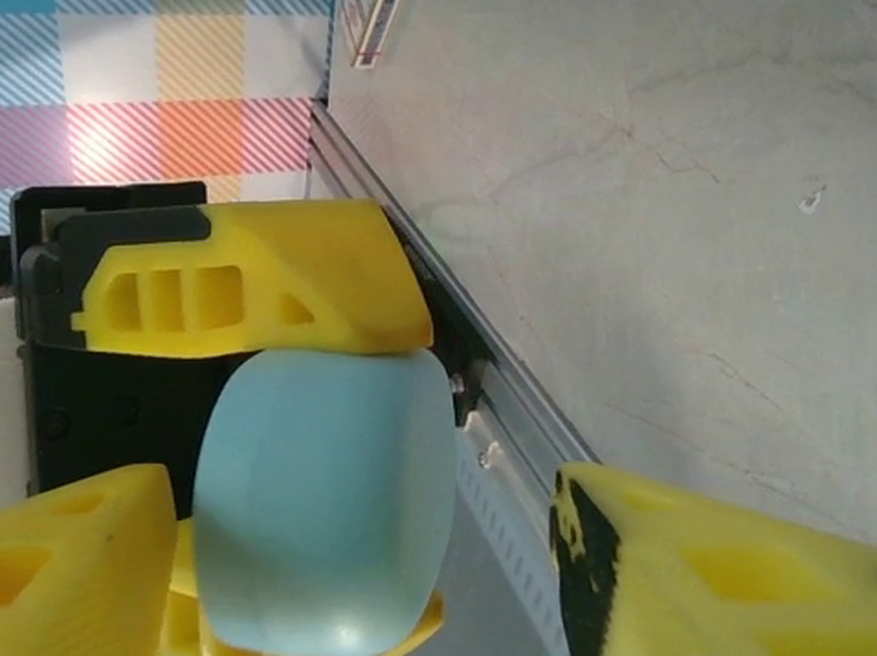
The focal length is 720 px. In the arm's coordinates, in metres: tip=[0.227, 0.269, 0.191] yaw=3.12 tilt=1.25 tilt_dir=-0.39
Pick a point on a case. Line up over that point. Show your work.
Case: at (314, 484)
Spot straight below the gripper: (360, 501)
Offset right in the picture ≈ 0.004 m
Offset up in the picture ≈ 0.005 m
Picture right, in the arm's axes = (cos(yaw), sin(yaw)) = (cos(3.12), sin(3.12)) = (-1.000, 0.022)
Picture up, in the arm's axes = (-sin(yaw), cos(yaw)) = (-0.022, -1.000)
Move = offset right × picture right + offset up × picture up = 0.004 × (-1.000, 0.022) + 0.005 × (-0.022, -1.000) = (-0.004, -0.005) m
Target = tip + move = (0.227, 0.269) + (-0.004, -0.005) = (0.223, 0.264) m
Distance to move = √((-0.004)² + (-0.005)²) = 0.006 m
Lined up already (within 0.02 m)? 0.006 < 0.02, so yes
